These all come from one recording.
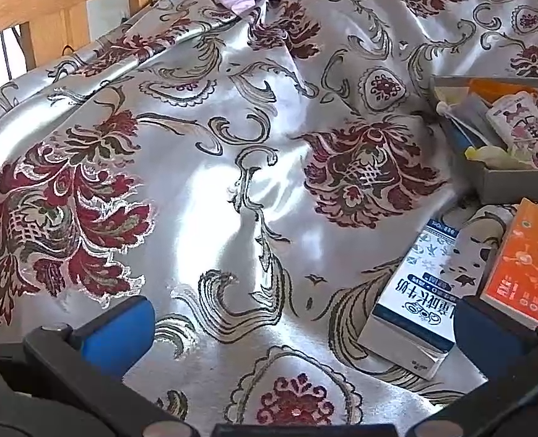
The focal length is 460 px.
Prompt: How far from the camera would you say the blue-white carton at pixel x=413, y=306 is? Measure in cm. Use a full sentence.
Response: The blue-white carton at pixel x=413, y=306 has a depth from the camera of 25.3 cm.

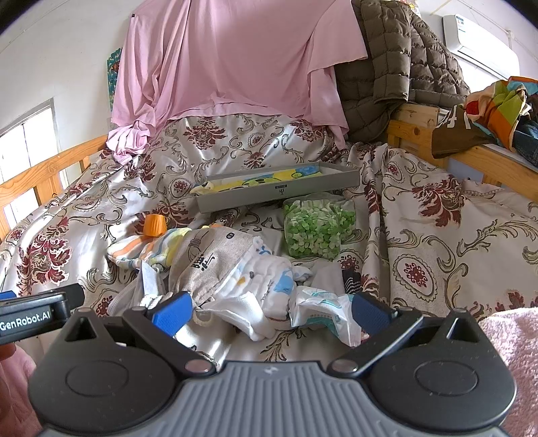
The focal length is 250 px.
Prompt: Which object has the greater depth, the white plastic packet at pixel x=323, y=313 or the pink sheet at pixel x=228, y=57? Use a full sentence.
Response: Between the white plastic packet at pixel x=323, y=313 and the pink sheet at pixel x=228, y=57, the object deeper in the scene is the pink sheet.

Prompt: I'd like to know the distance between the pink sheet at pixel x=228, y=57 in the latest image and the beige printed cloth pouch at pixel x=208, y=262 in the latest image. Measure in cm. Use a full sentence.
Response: The estimated distance from the beige printed cloth pouch at pixel x=208, y=262 in the latest image to the pink sheet at pixel x=228, y=57 in the latest image is 110.5 cm.

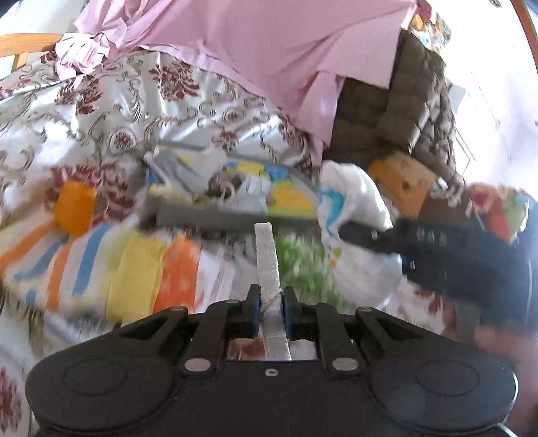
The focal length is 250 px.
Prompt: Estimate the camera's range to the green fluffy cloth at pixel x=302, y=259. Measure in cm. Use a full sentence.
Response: Relative to the camera, the green fluffy cloth at pixel x=302, y=259 sits at a depth of 33.0 cm.

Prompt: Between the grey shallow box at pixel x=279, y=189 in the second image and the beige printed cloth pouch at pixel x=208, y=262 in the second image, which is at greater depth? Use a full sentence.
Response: Ranking the grey shallow box at pixel x=279, y=189 in the second image and the beige printed cloth pouch at pixel x=208, y=262 in the second image by depth, the farther comes out as the grey shallow box.

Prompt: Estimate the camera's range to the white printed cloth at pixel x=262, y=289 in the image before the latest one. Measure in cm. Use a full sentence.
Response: In camera coordinates, the white printed cloth at pixel x=262, y=289 in the image before the latest one has a depth of 30.5 cm.

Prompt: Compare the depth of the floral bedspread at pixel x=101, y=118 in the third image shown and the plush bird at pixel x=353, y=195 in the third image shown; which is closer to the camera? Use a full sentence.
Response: Of the floral bedspread at pixel x=101, y=118 in the third image shown and the plush bird at pixel x=353, y=195 in the third image shown, the camera is closer to the plush bird.

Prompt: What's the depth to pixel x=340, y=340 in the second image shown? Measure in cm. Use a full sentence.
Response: The range from the camera to pixel x=340, y=340 in the second image shown is 24.2 cm.

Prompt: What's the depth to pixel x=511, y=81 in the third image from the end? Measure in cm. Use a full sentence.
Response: Looking through the camera, pixel x=511, y=81 in the third image from the end is about 55.3 cm away.

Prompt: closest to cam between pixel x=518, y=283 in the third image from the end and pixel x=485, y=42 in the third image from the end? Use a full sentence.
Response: Of pixel x=518, y=283 in the third image from the end and pixel x=485, y=42 in the third image from the end, the lower depth value goes to pixel x=518, y=283 in the third image from the end.

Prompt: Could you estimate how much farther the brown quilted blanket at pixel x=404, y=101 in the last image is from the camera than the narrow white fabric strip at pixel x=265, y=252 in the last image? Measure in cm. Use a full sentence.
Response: Along the optical axis, the brown quilted blanket at pixel x=404, y=101 in the last image is offset behind the narrow white fabric strip at pixel x=265, y=252 in the last image by 49.8 cm.

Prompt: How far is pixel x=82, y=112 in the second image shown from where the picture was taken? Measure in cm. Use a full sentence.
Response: From where the picture was taken, pixel x=82, y=112 in the second image shown is about 105.1 cm away.

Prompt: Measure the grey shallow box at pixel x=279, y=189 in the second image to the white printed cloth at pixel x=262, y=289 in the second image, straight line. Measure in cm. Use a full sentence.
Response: In the real scene, the grey shallow box at pixel x=279, y=189 in the second image and the white printed cloth at pixel x=262, y=289 in the second image are separated by 25.1 cm, point to point.

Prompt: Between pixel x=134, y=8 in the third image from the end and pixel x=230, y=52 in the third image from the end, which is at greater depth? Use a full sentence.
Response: Looking at pixel x=134, y=8 in the third image from the end and pixel x=230, y=52 in the third image from the end, the one further back is pixel x=134, y=8 in the third image from the end.

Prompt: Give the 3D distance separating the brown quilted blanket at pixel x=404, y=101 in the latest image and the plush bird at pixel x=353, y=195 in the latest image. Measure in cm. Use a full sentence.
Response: A string stretched from the brown quilted blanket at pixel x=404, y=101 in the latest image to the plush bird at pixel x=353, y=195 in the latest image would measure 68.5 cm.

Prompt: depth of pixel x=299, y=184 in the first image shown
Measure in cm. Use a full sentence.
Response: The camera sees pixel x=299, y=184 in the first image shown at a depth of 39.3 cm.

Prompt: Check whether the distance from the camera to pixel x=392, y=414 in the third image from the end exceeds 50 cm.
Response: no

